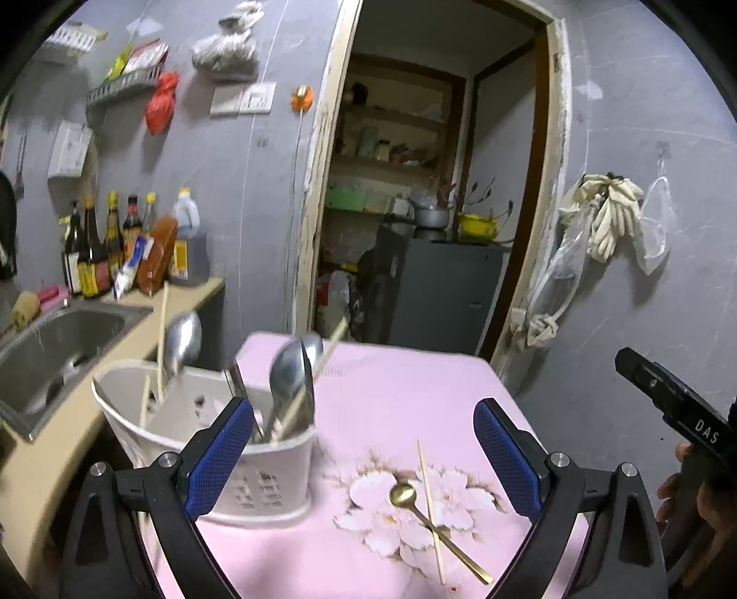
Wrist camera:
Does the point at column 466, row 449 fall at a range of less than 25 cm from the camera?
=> nope
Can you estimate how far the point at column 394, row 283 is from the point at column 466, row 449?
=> About 976 mm apart.
